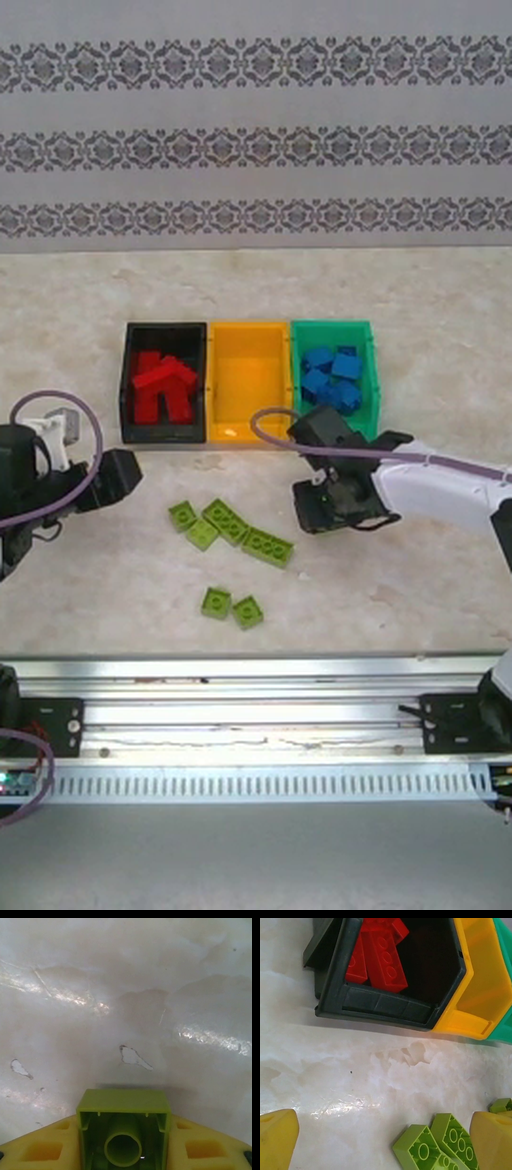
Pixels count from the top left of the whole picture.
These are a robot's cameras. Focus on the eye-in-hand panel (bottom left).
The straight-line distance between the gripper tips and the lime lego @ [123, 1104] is 2cm.
